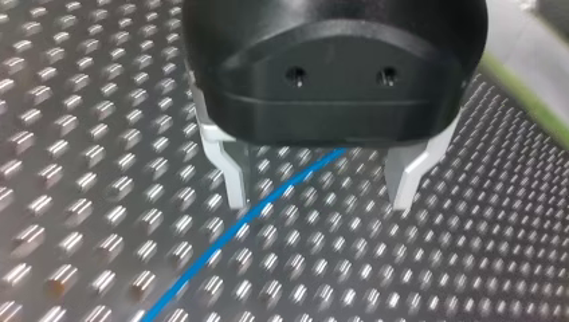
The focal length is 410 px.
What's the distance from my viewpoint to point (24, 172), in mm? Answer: 166 millimeters.
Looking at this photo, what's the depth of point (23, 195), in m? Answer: 0.160 meters.
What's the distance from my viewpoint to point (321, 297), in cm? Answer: 19.5 centimeters.
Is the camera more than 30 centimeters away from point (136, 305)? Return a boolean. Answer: False
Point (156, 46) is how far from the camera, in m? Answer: 0.242 meters.
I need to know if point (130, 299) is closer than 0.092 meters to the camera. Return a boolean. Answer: False
